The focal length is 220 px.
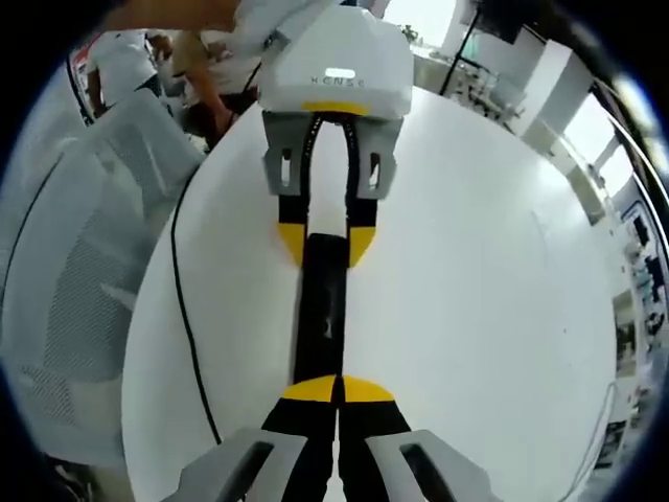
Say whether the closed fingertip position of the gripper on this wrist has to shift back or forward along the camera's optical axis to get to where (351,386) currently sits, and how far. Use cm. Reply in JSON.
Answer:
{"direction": "back", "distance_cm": 4.0}

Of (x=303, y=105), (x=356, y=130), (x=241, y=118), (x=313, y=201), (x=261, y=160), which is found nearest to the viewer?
(x=303, y=105)

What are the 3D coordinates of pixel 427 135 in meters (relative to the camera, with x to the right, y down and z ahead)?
(0.167, -0.246, 0.329)

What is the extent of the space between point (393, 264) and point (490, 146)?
1.488ft

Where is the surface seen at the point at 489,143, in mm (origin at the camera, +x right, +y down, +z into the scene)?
(377, -307, 380)

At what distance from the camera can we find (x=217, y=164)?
24.5cm

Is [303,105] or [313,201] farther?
[313,201]

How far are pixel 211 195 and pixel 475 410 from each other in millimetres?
381

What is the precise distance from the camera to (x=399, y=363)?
176 millimetres

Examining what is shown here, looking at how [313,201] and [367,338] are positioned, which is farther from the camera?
[313,201]

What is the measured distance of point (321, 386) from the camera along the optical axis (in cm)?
8.8

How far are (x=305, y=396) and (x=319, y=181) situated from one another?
228mm

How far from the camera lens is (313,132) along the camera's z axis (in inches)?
4.96

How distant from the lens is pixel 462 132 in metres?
0.370

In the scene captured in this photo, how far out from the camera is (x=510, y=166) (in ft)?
1.163

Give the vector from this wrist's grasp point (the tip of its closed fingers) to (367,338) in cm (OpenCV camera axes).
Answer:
(1.6, 0.5, 5.5)

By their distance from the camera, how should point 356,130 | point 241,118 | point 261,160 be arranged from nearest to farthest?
point 356,130, point 261,160, point 241,118

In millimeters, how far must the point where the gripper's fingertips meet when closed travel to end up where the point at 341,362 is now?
40

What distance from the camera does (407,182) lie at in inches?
10.37

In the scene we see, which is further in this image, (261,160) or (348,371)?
(261,160)

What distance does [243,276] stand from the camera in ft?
0.626

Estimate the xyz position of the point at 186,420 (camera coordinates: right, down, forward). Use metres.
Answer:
(-0.135, 0.138, 0.129)

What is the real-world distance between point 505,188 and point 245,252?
1.453ft

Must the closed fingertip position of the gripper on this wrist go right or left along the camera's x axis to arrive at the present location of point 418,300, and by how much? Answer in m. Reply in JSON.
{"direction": "right", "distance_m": 0.068}

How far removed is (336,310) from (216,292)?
0.362 feet

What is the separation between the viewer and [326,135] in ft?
0.941
